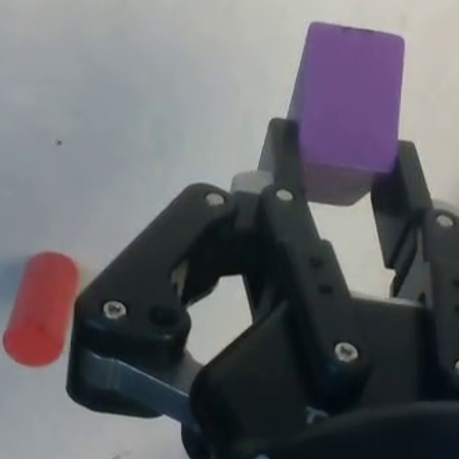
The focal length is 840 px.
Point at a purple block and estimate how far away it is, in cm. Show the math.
Position in the image: (347, 87)
Opposite edges: (338, 203), (350, 28)
Span in pixels = √((350 - 338)² + (203 - 28)²) = 175 px
True span ≈ 4.6 cm
Depth = focal length · true span / span in pixels = 840 · 4.6 / 175 = 22.1 cm
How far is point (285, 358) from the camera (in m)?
0.145
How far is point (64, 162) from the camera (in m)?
0.410
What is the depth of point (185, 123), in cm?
39.9
